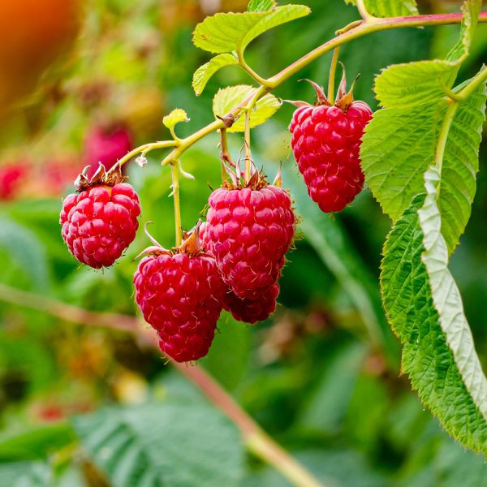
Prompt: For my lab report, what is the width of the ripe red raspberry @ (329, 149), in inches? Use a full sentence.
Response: The ripe red raspberry @ (329, 149) is approximately 0.5 in in width.

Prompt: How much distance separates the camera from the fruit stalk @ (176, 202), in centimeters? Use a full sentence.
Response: From where the picture was taken, the fruit stalk @ (176, 202) is about 23.9 cm away.

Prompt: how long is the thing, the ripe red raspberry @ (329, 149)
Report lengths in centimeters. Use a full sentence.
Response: Measured along its longest side, the ripe red raspberry @ (329, 149) is about 2.6 cm.

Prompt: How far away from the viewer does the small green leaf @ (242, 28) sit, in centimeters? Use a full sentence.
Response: The camera is separated from the small green leaf @ (242, 28) by 22.8 cm.

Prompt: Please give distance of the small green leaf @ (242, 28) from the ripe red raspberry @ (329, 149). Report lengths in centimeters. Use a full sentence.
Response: As the crow flies, the small green leaf @ (242, 28) to the ripe red raspberry @ (329, 149) is 3.2 cm.

